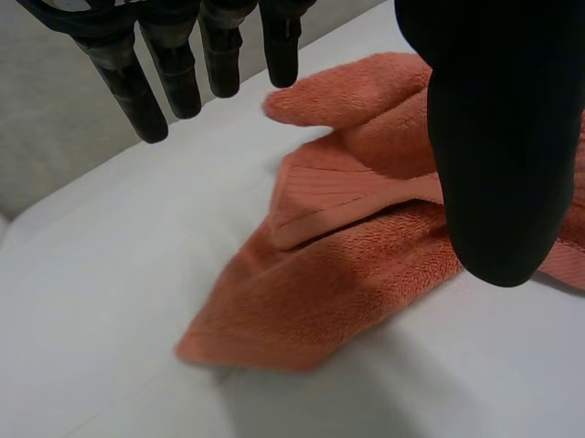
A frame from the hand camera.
Query: Does the towel at (338,275) fall at a range of less than 10 centimeters from the camera?
Result: No.
Query: Estimate the distance from the camera to the point at (324,350). Answer in cm. Leave out the unit.
Result: 23.2
Query: What's the distance to the point at (371,272) from the camera position? Answer in cm. Leave out the unit.
Result: 25.2
Query: Identify whichever of the point at (258,100) and the point at (345,343) lies farther from the camera.
Result: point at (258,100)
Query: In the actual world, the point at (268,354) is how far from the towel at (338,275)? Answer in cm. Leave out the unit.
Result: 7.3
Query: What distance is the point at (478,287) from the camera at? Answer in cm. Leave out the unit.
Result: 23.6
